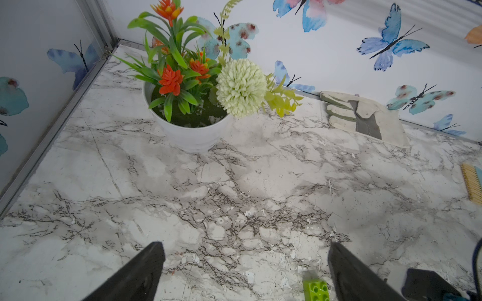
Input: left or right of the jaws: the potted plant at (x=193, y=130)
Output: left
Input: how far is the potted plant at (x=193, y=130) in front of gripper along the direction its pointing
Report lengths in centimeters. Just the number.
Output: 14.2
